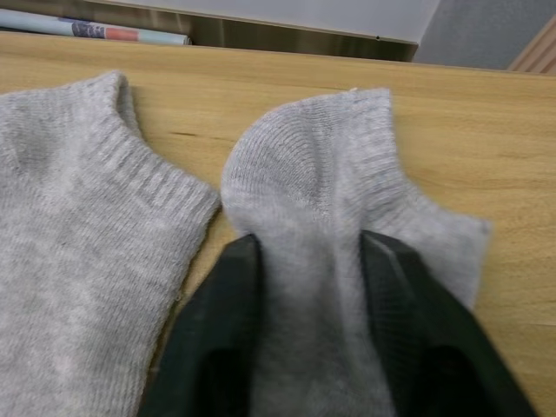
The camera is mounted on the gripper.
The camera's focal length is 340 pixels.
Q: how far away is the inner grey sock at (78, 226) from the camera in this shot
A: 101 mm
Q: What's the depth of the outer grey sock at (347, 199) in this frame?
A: 102 mm
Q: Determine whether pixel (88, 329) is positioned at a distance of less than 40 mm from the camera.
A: No
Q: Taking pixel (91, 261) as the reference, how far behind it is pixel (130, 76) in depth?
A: 44 mm
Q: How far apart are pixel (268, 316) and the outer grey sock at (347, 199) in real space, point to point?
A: 41 mm
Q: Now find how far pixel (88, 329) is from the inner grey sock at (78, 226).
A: 32 mm
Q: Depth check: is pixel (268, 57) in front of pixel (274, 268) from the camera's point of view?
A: No
